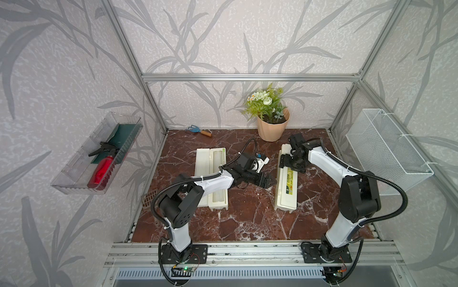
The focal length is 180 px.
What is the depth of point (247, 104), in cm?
101.0
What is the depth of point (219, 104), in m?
1.122
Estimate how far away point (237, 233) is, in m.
0.809
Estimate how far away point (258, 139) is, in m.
1.170
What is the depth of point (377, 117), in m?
0.824
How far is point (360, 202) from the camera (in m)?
0.481
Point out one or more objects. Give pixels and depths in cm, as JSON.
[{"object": "blue garden trowel", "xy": [192, 128], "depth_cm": 124.4}, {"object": "potted green plant", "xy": [265, 104], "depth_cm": 94.1}, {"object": "white wire basket", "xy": [390, 161], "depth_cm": 64.5}]
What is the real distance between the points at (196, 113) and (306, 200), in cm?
84.8
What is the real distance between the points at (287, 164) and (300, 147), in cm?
16.4
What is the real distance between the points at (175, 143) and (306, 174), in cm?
84.0
